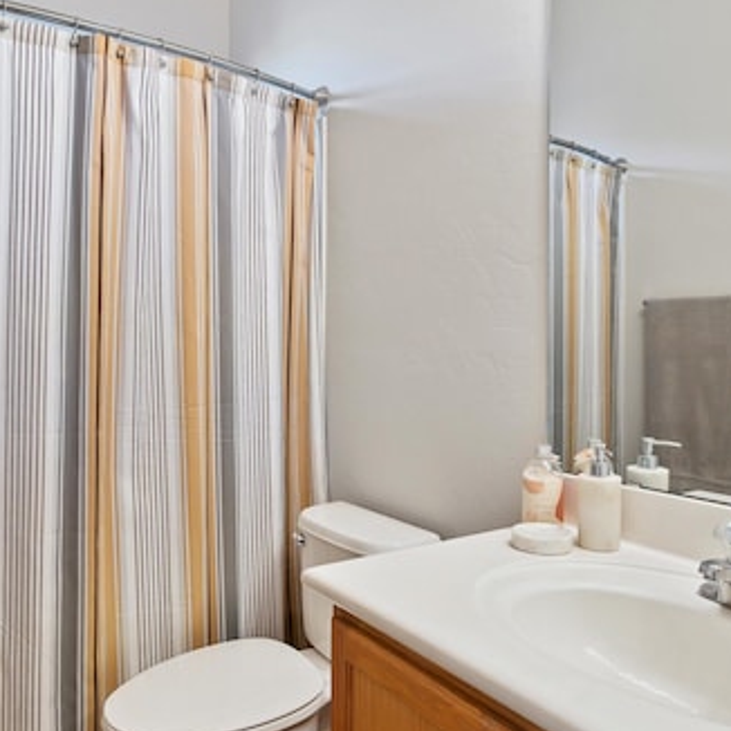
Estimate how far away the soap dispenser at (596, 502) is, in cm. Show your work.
Endpoints: (599, 439), (598, 551)
Real span ≈ 18.4 cm
Span in pixels = √((599 - 598)² + (551 - 439)²) = 112 px
Focal length ≈ 620 px
Distance from the camera = focal length × real span / span in pixels = 620 × 18.4 / 112 = 101.9 cm
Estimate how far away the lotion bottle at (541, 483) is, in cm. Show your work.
Endpoints: (541, 444), (541, 522)
Real span ≈ 13.8 cm
Span in pixels = 522 - 444 = 78 px
Distance from the camera = focal length × real span / span in pixels = 620 × 13.8 / 78 = 109.7 cm
